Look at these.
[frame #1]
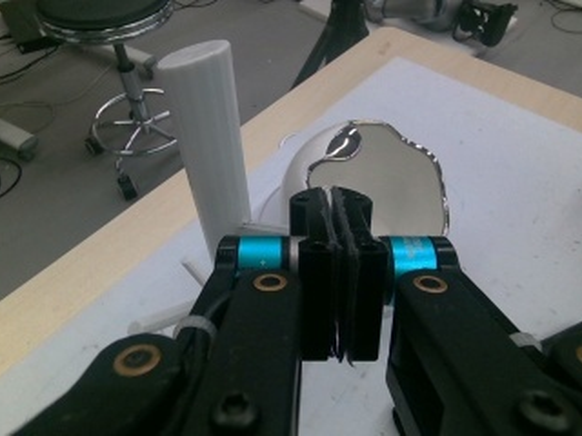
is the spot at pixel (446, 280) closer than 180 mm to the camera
yes

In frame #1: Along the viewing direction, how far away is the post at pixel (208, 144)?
119 mm

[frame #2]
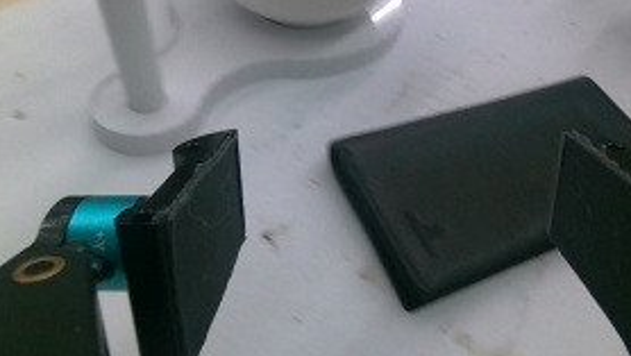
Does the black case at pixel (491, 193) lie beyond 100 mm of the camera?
yes

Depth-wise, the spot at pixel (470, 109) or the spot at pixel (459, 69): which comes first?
the spot at pixel (470, 109)

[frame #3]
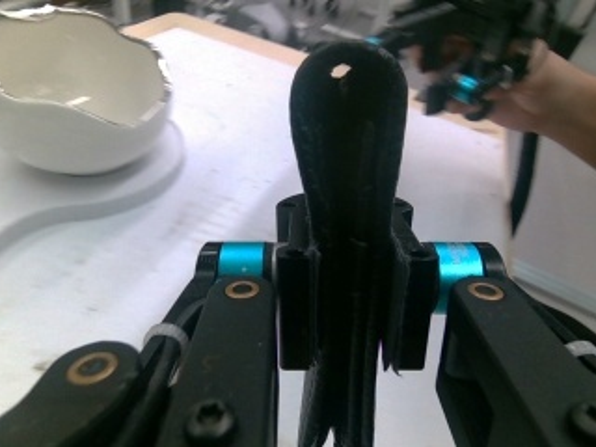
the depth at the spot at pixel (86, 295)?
258 mm

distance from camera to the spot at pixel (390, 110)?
80 mm

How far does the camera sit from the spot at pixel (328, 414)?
97 mm

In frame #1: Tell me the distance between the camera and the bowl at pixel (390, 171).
342 mm

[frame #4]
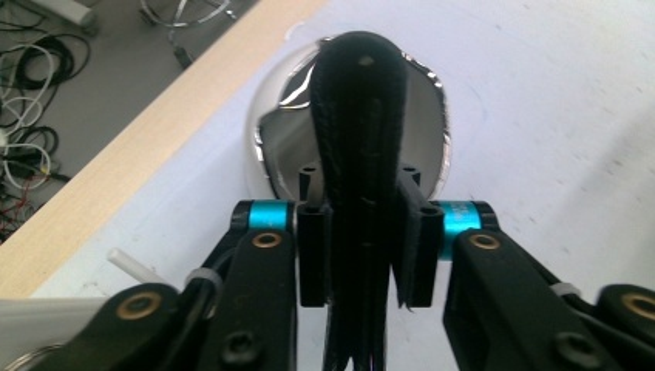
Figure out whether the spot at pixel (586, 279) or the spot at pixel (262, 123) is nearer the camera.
the spot at pixel (262, 123)

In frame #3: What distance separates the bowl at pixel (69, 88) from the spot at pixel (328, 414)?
350 mm

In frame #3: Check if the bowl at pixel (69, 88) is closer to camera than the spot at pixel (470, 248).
no

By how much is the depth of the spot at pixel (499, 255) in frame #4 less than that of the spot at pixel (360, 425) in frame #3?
26 mm

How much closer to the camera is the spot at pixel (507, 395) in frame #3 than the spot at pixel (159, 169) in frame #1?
1247 mm

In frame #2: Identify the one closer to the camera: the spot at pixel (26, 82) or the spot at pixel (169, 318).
the spot at pixel (169, 318)

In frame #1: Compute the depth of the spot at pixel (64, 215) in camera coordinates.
1197 mm

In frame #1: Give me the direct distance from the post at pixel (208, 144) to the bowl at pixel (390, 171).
250 mm

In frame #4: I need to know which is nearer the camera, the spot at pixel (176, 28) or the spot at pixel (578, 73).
the spot at pixel (578, 73)

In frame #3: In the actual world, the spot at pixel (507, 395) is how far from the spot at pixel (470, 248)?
40 mm

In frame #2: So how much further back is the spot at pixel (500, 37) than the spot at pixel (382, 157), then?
110 mm

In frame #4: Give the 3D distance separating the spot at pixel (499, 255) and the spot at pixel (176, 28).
1334 mm

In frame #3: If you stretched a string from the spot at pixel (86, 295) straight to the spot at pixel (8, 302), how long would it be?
42 mm

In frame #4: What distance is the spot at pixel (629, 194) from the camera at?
270 mm

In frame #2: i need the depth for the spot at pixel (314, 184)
263 mm

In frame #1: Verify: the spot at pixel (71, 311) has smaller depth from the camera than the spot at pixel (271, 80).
yes

